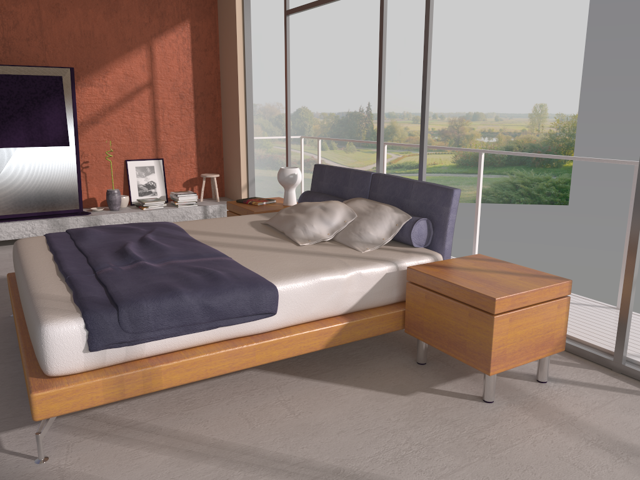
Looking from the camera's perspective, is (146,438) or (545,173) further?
(545,173)

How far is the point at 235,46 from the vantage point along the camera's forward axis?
21.7ft

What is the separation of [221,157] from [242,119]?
764 millimetres

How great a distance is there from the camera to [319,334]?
287 cm

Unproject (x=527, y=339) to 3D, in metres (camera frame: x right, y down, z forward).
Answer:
(1.02, 0.49, 2.71)

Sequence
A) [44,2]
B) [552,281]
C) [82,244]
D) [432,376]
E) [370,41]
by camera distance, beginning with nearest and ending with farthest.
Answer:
[552,281] → [432,376] → [82,244] → [44,2] → [370,41]

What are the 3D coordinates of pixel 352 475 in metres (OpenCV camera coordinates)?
(0.13, 0.93, 2.18)

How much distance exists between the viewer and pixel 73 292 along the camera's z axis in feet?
8.49

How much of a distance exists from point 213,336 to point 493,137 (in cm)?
2178

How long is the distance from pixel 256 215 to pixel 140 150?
297 cm

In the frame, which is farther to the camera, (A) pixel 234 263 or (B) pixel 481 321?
(A) pixel 234 263

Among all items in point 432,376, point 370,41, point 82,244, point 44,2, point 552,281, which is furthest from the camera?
point 370,41

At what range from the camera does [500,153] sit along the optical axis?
14.8 ft

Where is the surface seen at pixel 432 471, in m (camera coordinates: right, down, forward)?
(0.45, 0.92, 2.21)

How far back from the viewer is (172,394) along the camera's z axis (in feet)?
9.22

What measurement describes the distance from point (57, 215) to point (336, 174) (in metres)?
3.42

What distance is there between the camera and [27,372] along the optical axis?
2.38 meters

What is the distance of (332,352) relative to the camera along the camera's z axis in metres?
3.29

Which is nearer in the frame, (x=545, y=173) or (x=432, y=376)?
(x=432, y=376)

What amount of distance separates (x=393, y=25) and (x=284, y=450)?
72.6 ft

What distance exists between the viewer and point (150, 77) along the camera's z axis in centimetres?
671

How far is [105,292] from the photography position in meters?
2.57

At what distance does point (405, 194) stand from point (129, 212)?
12.4 feet
